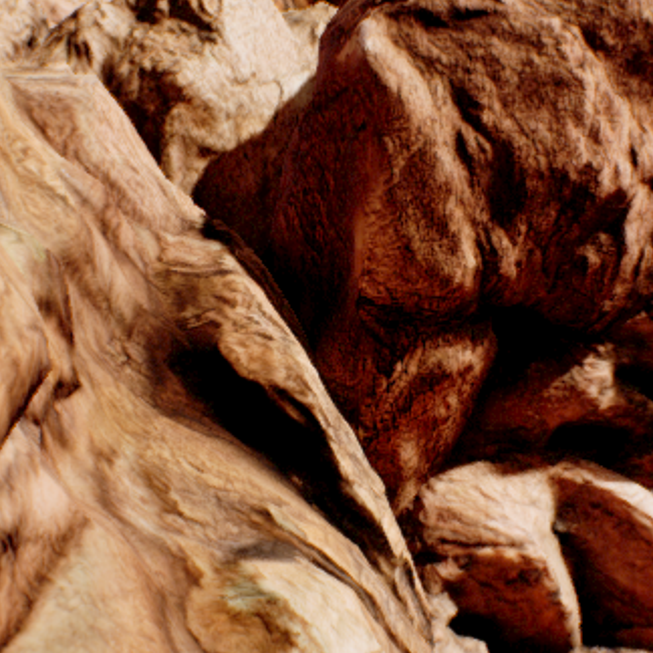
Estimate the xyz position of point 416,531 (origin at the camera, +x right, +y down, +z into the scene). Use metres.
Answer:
(1.97, 4.41, 13.88)

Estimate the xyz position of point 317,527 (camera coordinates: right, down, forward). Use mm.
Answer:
(-104, 2834, 9196)

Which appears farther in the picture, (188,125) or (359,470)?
(188,125)

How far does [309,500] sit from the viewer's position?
36.2 feet

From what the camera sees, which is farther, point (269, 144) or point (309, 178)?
point (269, 144)

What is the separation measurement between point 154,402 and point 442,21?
9999 millimetres

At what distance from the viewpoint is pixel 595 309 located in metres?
13.4

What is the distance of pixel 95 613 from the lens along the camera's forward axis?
5060 mm

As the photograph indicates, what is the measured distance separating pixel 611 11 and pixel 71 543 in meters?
13.9

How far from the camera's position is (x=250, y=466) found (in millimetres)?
10260

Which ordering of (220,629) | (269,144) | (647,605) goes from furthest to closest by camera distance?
1. (269,144)
2. (647,605)
3. (220,629)

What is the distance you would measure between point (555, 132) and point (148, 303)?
28.1 ft

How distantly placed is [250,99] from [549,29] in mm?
13017

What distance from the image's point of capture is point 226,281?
1297 cm

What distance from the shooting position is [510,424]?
569 inches

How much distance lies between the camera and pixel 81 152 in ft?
48.1

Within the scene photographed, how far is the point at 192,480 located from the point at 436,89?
913 centimetres

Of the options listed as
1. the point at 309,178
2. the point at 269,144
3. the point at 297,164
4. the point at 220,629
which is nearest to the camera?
the point at 220,629

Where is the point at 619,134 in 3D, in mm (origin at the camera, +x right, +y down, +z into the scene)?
(6008, -3940, 12769)

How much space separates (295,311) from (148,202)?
4330 mm

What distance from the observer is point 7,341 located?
4.20 meters

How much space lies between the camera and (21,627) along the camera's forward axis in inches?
186

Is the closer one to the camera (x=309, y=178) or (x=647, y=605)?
(x=647, y=605)
